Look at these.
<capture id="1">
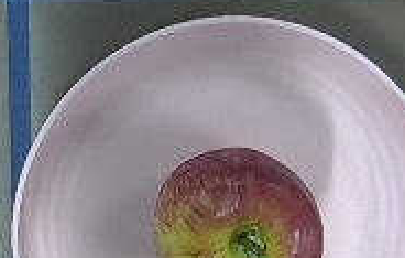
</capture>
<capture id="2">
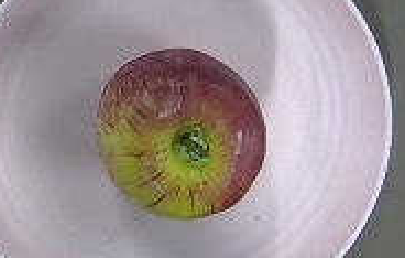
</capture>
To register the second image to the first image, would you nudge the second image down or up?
down
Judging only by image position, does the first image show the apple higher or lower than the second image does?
lower
